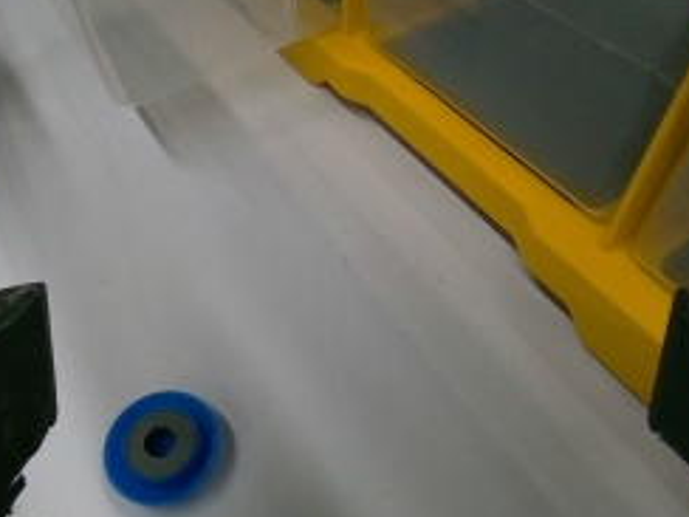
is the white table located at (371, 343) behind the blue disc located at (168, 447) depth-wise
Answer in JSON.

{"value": true}

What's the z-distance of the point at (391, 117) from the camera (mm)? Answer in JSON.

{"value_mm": 219}

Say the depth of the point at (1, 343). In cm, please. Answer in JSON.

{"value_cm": 7.1}

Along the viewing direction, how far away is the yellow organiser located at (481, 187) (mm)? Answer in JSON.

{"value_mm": 193}

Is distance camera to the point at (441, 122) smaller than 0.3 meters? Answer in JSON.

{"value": true}

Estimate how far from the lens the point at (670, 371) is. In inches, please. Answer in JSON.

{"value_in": 3.5}

